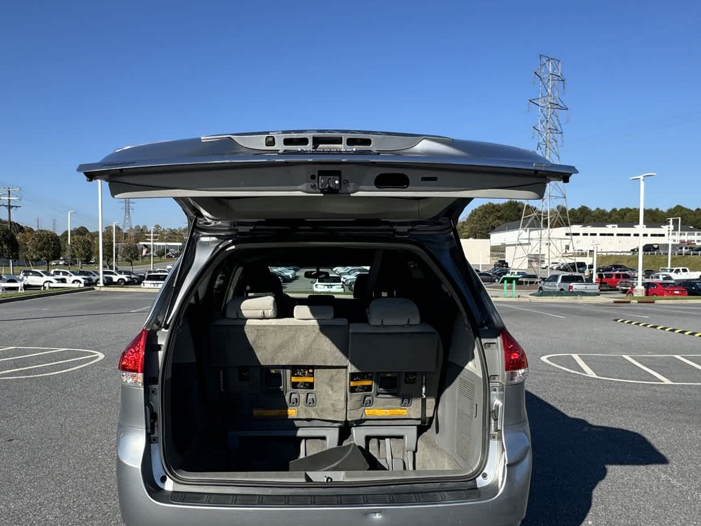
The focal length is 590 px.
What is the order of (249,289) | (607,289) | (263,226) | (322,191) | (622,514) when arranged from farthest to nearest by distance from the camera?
(607,289)
(249,289)
(622,514)
(263,226)
(322,191)

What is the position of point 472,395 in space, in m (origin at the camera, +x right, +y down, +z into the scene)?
(0.65, 0.71, 3.18)

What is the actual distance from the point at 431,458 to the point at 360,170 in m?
2.08

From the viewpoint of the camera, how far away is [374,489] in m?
2.69

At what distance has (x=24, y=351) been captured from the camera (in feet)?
34.2

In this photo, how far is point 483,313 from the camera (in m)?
3.05

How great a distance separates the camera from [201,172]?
2.42 m

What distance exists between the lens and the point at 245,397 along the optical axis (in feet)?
13.0

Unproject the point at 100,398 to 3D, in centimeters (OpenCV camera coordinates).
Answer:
(-287, 156, 666)

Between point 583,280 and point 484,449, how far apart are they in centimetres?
3744

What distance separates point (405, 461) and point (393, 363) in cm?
67

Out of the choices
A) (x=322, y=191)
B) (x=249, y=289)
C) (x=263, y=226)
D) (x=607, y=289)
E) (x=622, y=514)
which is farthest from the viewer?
(x=607, y=289)

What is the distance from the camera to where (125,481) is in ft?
8.58

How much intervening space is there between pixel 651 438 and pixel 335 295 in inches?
129

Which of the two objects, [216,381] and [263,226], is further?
[216,381]

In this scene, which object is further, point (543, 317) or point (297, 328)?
point (543, 317)

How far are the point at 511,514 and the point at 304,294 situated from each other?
4.61 meters

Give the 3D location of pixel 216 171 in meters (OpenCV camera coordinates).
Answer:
(-0.55, -0.37, 2.42)

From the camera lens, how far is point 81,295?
31020mm

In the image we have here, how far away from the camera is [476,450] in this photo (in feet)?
9.66

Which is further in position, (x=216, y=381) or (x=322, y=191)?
(x=216, y=381)

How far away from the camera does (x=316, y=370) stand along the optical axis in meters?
3.96

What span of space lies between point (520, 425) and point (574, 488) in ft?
5.52
